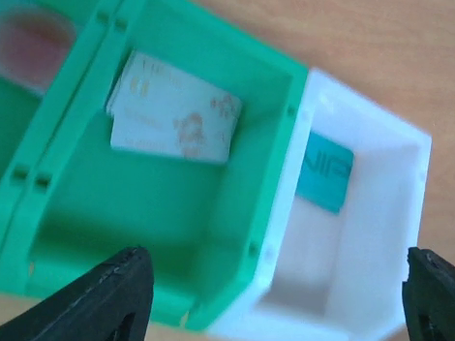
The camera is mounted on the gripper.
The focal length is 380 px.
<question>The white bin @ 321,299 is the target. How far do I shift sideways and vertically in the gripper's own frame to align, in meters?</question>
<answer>To center the white bin @ 321,299 on the tool axis, the gripper moves 0.036 meters to the right and 0.190 meters down.</answer>
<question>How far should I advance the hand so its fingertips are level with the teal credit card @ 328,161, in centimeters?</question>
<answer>21.8 centimeters forward.</answer>
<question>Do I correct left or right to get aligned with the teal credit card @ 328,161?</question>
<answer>I'd say right.</answer>
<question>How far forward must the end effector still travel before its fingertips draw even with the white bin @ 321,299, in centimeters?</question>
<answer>15.3 centimeters along the approach axis.</answer>
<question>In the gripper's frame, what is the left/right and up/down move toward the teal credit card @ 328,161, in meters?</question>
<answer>It's 0.043 meters to the right and 0.094 meters down in the gripper's frame.</answer>
